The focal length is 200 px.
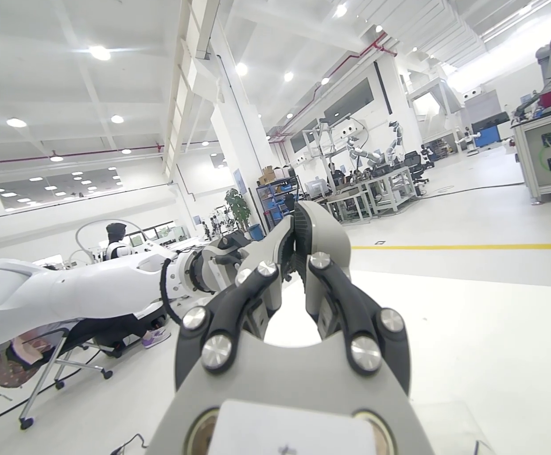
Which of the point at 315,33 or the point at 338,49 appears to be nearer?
the point at 315,33

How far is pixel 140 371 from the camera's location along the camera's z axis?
2015 mm

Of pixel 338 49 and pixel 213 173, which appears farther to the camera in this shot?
pixel 213 173

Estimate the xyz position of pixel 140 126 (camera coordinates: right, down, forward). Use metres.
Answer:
(-4.300, -3.290, 6.585)

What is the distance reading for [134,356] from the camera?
2335 mm

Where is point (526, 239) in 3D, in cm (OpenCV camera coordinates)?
(219.3, 10.8, 152.0)

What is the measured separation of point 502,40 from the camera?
438.8cm

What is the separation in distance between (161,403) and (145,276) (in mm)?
1741

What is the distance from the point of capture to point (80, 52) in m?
4.052

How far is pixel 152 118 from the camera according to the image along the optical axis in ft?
21.079

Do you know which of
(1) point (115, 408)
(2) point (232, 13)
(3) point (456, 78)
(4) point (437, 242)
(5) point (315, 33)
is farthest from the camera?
(3) point (456, 78)

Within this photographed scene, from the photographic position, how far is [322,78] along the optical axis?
6.160m

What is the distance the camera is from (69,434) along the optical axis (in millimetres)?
1592

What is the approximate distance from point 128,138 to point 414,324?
28.990ft

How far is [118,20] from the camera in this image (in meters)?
3.749

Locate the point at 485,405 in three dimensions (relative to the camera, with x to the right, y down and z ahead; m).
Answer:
(0.286, 0.240, 0.257)

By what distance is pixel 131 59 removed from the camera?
4535 mm

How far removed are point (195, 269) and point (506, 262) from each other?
2.240 m

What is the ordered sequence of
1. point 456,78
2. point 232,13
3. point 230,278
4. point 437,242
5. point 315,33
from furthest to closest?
point 456,78 > point 315,33 > point 232,13 > point 437,242 > point 230,278

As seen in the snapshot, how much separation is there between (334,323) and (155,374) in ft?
7.824

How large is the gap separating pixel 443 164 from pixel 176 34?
8070 millimetres

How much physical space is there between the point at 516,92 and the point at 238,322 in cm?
826.6

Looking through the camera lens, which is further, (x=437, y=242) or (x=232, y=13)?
(x=232, y=13)
